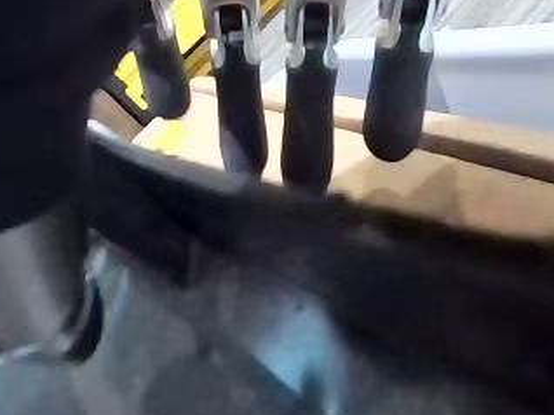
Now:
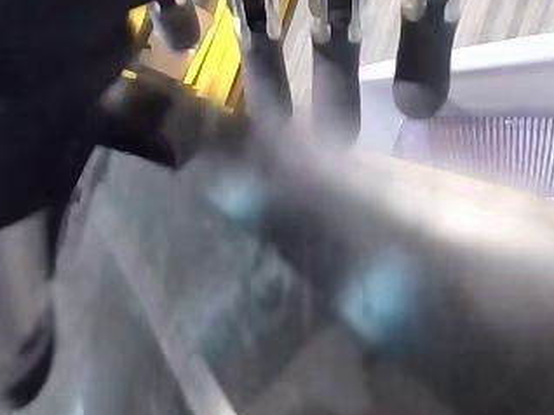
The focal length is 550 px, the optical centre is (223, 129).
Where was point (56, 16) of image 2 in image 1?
on the gripper
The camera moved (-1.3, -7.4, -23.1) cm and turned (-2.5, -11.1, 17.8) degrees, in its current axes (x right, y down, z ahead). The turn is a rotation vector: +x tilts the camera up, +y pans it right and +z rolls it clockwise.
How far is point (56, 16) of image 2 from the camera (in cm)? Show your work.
Same point in image 1: it moves with the camera, so can't triangulate
Depth by eye ≈ 5.9 cm
